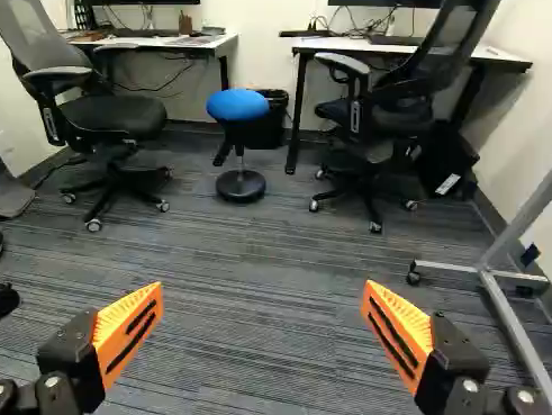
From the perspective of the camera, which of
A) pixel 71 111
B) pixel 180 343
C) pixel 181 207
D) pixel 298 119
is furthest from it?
pixel 298 119

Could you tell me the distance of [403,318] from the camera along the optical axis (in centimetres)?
13.5

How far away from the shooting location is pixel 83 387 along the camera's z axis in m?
0.10

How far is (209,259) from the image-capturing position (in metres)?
1.29

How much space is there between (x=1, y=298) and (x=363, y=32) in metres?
2.43

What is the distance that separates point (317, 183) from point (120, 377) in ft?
5.03

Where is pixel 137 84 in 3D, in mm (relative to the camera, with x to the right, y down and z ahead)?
(-1205, -1059, 2312)

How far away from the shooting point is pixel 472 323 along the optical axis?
43.43 inches

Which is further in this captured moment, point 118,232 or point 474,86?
point 474,86

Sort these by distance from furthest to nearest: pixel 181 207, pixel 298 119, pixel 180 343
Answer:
pixel 298 119
pixel 181 207
pixel 180 343

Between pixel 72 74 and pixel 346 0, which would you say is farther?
pixel 346 0

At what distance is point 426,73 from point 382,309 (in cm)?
127.7

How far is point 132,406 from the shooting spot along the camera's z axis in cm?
77.1

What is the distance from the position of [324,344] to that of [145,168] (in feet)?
5.59

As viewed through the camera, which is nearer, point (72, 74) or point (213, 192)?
point (72, 74)

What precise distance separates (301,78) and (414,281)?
148.7cm

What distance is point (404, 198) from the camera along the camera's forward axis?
1.81 m

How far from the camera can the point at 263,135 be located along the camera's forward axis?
2.21 metres

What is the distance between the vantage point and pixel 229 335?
98.9 cm

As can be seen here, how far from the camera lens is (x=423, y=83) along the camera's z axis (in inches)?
45.56

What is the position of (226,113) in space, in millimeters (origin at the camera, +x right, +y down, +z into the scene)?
(-247, -457, 1324)

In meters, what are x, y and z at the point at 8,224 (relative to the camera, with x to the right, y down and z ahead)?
(-1.532, 0.092, 1.393)

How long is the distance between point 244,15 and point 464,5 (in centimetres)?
144.9
